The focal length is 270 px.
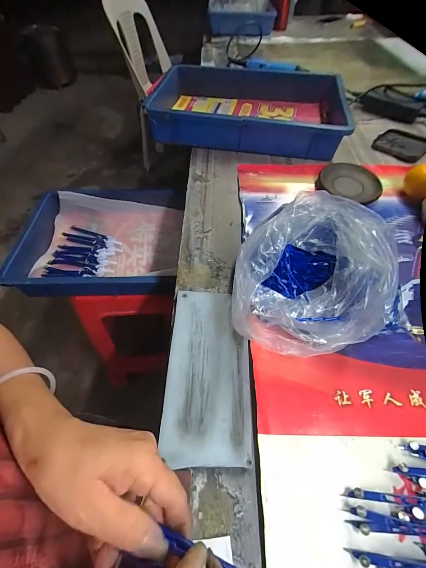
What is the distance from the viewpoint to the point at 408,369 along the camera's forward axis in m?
0.318

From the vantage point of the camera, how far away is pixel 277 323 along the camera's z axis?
291 mm

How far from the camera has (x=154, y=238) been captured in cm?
67.0

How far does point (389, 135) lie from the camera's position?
63.4cm

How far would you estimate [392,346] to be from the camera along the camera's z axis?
1.090ft

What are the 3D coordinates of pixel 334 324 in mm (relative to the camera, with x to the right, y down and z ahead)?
(138, 47, 306)

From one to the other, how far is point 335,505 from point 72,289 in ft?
1.758

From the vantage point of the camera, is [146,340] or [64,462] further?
[146,340]

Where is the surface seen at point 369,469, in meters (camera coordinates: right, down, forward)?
(0.151, 0.180, 0.260)

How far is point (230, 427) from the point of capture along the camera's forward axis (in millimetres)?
271

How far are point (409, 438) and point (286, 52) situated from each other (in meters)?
1.257

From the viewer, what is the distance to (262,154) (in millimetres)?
597

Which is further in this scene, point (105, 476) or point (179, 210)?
point (179, 210)

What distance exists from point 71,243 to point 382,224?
2.142 ft

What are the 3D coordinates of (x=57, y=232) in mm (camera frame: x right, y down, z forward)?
(-394, -130, 683)

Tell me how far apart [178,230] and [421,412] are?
57.6 centimetres

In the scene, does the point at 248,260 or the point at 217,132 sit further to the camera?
the point at 217,132

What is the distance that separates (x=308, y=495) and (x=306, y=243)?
283mm

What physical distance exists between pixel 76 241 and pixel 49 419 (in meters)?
0.552

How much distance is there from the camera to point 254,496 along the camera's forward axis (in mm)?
247

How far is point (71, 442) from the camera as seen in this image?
0.609 feet

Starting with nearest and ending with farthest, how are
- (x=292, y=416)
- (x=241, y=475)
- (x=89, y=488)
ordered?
(x=89, y=488), (x=241, y=475), (x=292, y=416)

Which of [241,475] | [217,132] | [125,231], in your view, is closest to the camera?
[241,475]
